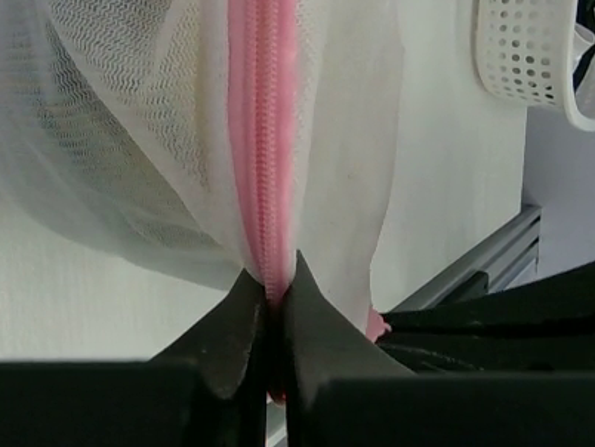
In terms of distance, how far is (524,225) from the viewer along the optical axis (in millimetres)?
712

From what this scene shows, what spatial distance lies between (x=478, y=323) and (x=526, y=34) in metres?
0.342

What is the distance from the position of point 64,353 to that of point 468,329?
0.516 ft

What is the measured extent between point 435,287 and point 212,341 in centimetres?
45.5

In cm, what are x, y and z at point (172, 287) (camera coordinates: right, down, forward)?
(-5.9, 3.0, 27.5)

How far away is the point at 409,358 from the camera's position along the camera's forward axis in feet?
0.688

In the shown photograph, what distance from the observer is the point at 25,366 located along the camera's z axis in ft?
0.111

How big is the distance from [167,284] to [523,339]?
0.156 metres

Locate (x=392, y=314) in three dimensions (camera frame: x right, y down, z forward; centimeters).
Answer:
(3.5, 3.4, 22.0)

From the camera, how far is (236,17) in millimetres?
113

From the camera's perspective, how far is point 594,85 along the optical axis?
0.621 metres

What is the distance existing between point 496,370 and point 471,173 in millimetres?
383

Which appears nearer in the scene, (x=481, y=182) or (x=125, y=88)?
(x=125, y=88)

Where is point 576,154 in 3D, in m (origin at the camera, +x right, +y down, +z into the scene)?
(0.343, -0.085, 0.716)

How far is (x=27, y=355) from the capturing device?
22.1 cm

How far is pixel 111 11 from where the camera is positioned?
0.458ft

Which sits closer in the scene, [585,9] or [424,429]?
[424,429]

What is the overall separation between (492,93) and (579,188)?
266 millimetres

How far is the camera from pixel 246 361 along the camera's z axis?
0.263 feet

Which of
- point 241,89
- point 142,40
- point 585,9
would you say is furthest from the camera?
point 585,9

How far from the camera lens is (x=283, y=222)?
11.9 centimetres

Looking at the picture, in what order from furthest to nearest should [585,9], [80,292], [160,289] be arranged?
1. [585,9]
2. [160,289]
3. [80,292]

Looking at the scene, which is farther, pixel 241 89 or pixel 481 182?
pixel 481 182
